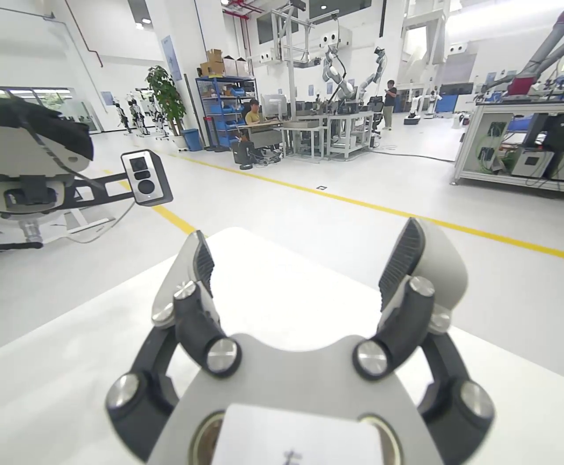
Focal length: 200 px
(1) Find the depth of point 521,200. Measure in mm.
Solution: about 2066 mm
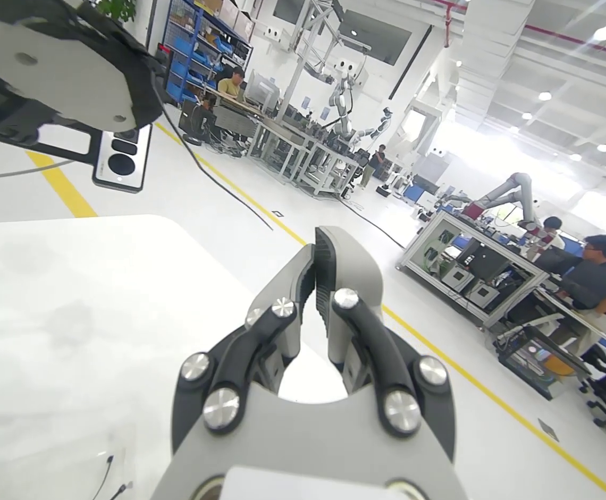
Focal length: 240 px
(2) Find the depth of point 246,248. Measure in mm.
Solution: about 1923 mm
